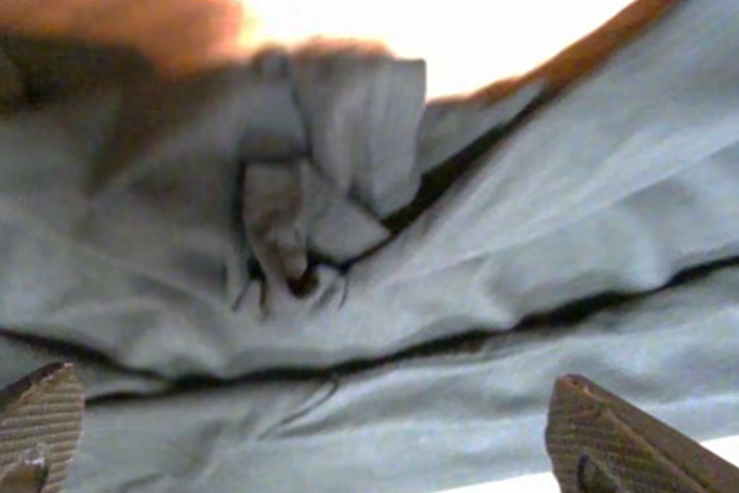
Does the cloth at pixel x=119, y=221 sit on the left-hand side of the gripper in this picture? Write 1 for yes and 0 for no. 1
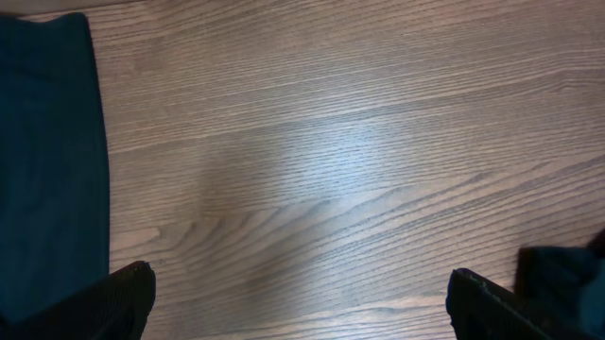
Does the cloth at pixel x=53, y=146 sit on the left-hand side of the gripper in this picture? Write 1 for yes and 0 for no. 1
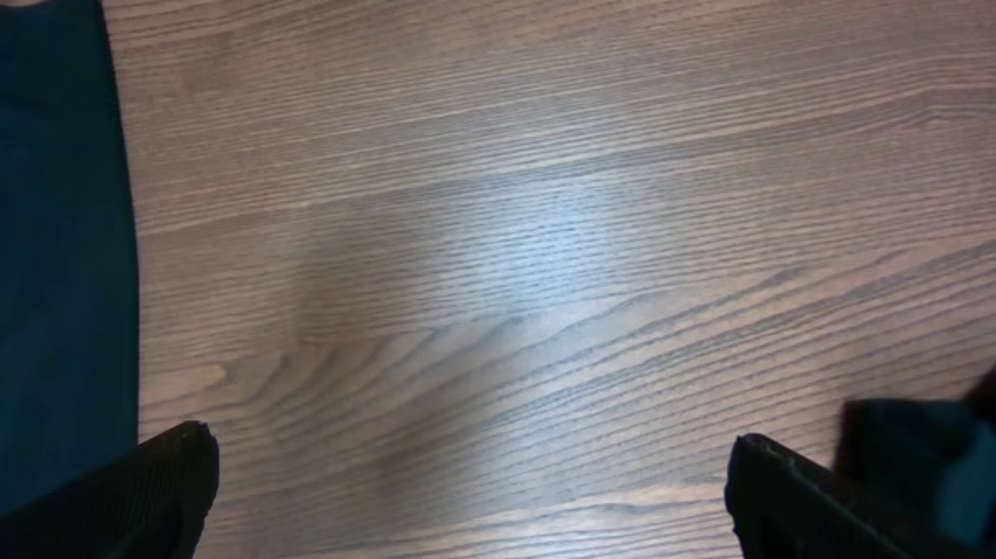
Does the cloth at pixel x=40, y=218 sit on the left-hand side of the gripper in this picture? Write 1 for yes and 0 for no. 1
